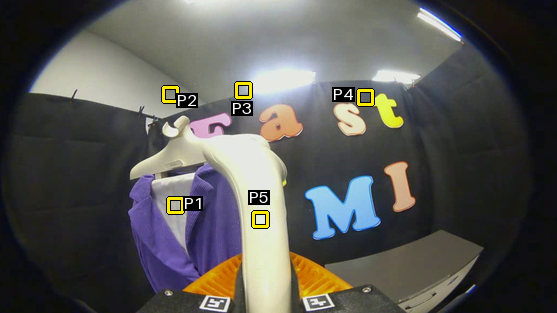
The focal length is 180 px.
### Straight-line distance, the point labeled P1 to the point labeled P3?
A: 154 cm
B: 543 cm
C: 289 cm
C

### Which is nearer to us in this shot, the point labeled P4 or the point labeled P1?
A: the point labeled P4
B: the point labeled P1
B

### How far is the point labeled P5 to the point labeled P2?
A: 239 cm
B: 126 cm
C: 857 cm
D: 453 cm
A

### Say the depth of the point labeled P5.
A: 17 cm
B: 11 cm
B

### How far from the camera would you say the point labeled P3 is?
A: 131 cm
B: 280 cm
B

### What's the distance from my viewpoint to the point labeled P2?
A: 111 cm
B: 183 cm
B

